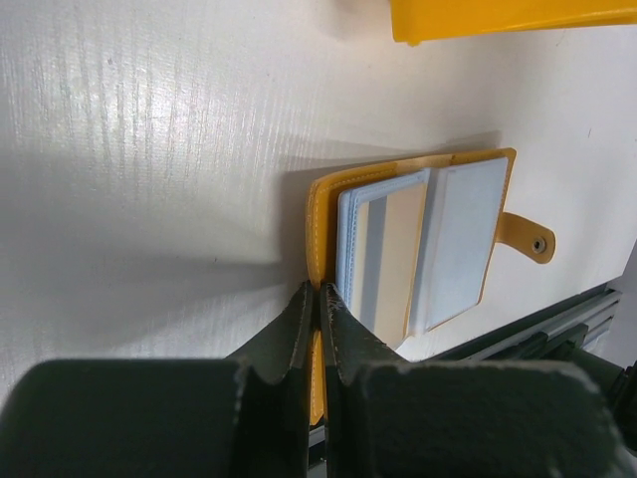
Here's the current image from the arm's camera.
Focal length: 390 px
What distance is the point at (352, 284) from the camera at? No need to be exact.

6 inches

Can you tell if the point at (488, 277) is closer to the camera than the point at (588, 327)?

yep

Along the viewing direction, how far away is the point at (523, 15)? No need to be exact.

4 inches

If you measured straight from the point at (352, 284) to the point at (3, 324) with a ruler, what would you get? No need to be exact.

4 inches

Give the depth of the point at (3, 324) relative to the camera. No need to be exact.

4 inches

